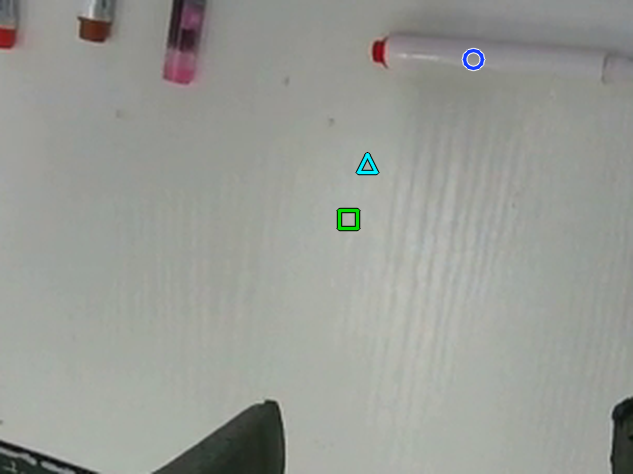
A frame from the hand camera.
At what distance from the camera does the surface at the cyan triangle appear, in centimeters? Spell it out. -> Twenty-seven centimetres.
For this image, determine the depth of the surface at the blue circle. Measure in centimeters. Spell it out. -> Twenty-four centimetres.
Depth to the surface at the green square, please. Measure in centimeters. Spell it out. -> Twenty-eight centimetres.
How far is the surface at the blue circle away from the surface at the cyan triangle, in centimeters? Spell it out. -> Five centimetres.
